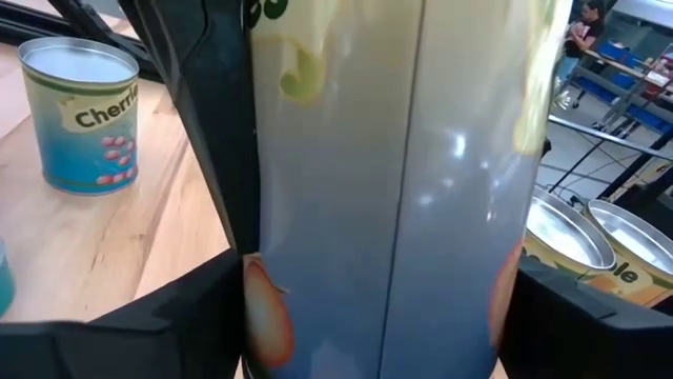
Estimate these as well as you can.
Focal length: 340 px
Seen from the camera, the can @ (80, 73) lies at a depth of 23.0 cm.
